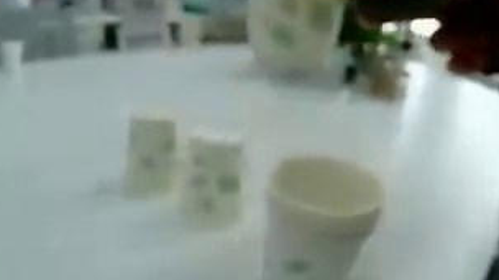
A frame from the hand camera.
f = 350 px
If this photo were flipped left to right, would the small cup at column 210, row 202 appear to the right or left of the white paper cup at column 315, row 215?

right

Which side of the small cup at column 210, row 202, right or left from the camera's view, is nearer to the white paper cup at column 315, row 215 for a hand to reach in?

right

